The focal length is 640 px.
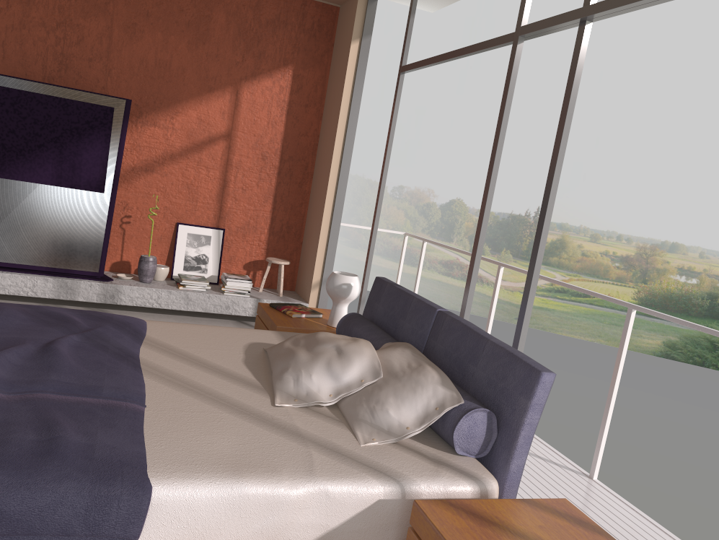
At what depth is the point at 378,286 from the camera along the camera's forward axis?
12.1ft

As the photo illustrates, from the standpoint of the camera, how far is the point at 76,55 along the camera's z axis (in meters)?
5.63

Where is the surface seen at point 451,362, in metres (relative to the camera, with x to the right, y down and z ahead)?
(0.40, 0.40, 2.76)

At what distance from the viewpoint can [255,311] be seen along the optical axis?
5979 millimetres

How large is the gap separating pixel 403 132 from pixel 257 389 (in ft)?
69.7

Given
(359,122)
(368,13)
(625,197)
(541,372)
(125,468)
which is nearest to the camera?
(125,468)

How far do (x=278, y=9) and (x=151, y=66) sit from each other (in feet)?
4.33

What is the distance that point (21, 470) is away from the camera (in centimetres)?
166

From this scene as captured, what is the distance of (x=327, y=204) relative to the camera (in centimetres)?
602

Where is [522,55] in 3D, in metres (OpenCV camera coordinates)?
(5.47, -7.18, 21.51)

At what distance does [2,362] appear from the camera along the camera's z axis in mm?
2300

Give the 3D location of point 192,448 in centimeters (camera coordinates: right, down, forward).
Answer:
(-52, 56, 200)

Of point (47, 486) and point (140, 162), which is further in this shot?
point (140, 162)

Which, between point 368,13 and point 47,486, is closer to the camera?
point 47,486

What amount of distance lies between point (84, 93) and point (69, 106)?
161 mm

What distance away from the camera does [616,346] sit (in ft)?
69.2

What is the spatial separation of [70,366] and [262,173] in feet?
13.6

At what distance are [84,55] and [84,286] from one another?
205 cm

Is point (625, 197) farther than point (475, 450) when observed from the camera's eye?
Yes

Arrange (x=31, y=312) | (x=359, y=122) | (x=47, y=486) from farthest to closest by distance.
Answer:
(x=359, y=122), (x=31, y=312), (x=47, y=486)

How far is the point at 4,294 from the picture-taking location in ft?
17.3

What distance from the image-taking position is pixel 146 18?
18.9 feet

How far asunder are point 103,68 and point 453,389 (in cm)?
479
